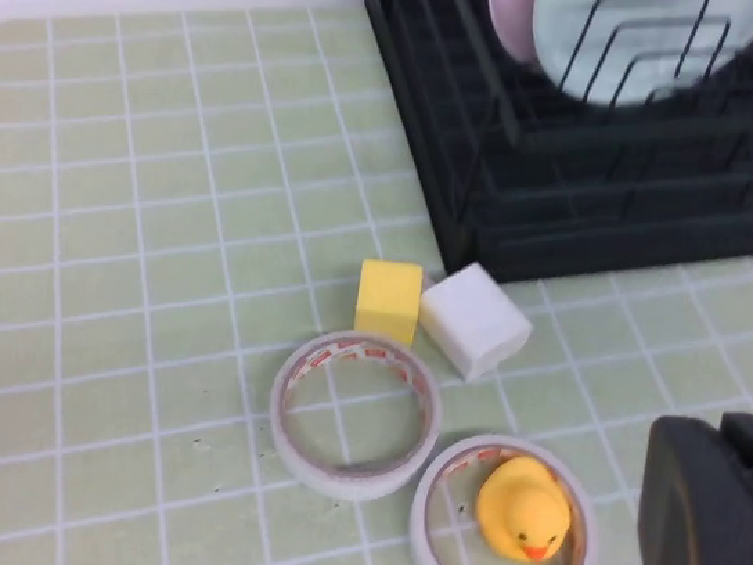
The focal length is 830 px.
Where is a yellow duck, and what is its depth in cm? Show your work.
Location: (523, 513)
Edge pixels: (488, 476), (559, 548)
Size in pixels = sqrt((559 - 488)**2 + (548 - 476)**2) = 101 px
Actual size ~ 5.0 cm
Distance from the camera = focal length * actual size / size in pixels = 830 * 5.0 / 101 = 41.1 cm
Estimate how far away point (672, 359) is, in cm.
52.0
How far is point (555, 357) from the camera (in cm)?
51.1
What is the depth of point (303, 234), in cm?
54.9
